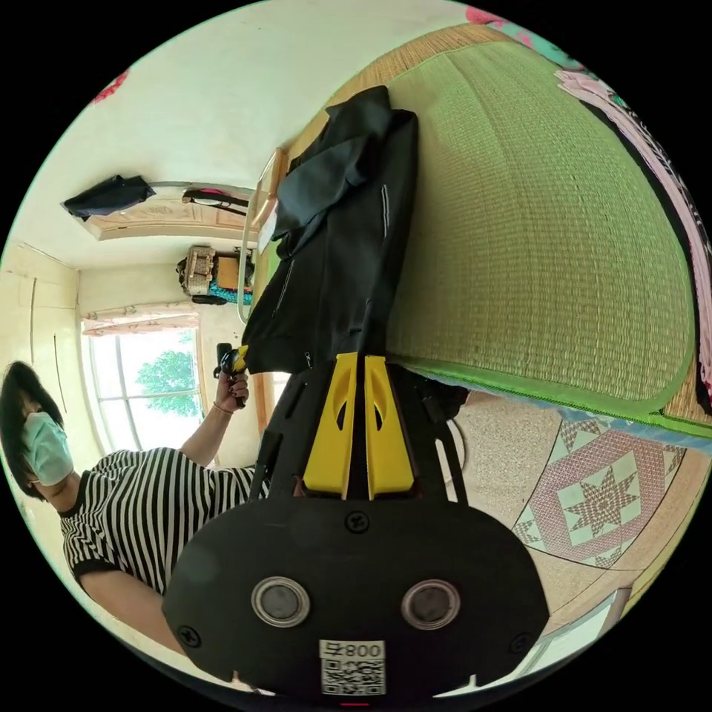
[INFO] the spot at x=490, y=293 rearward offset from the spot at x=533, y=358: 4.4 cm
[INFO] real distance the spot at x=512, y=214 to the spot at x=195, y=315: 447.6 cm
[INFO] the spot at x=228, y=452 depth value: 385.8 cm
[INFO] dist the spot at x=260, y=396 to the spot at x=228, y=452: 153.0 cm
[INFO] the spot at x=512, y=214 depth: 20.7 cm
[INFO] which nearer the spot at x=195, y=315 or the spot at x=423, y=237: the spot at x=423, y=237
